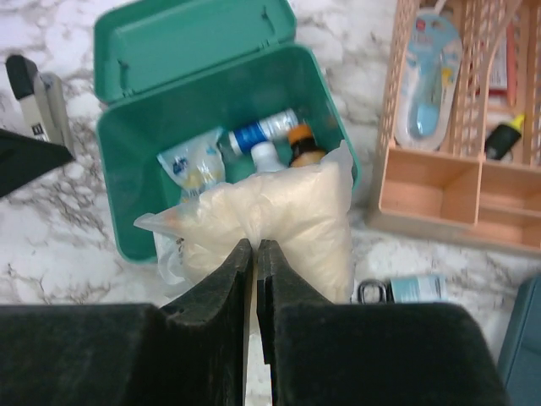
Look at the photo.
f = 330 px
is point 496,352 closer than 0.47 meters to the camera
yes
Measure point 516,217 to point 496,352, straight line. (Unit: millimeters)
140 millimeters
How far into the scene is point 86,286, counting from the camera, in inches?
16.0 inches
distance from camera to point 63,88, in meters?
0.480 meters
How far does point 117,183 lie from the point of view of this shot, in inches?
12.7 inches
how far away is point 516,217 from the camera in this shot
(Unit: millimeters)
320 millimeters
